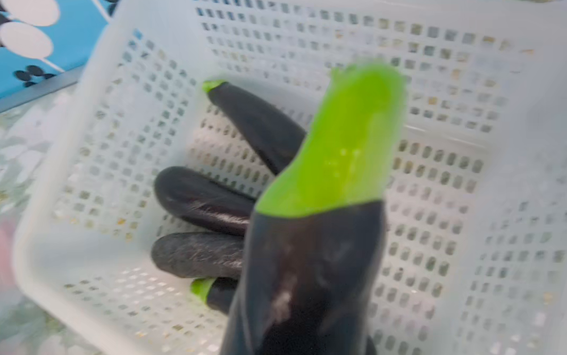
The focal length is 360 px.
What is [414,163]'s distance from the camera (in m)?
0.303

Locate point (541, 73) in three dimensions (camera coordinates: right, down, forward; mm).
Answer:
(150, -56, 226)

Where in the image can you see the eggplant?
(313, 268)

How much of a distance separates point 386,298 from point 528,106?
0.155 metres

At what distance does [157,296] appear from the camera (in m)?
0.283

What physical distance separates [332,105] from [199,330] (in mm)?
227

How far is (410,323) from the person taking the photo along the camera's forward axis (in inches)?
10.50

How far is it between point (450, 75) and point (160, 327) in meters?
0.259

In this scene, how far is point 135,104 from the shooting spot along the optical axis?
12.62 inches

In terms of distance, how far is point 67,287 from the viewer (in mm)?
245

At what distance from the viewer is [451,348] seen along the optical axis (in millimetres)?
245

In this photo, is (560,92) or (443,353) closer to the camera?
(560,92)

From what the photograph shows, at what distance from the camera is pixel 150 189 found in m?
0.351

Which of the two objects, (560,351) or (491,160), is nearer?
(560,351)

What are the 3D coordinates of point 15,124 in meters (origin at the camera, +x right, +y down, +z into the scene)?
(-0.342, -0.062, 0.434)

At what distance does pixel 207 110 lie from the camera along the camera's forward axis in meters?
0.372

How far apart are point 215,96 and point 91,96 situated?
105 millimetres

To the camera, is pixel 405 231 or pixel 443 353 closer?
pixel 443 353
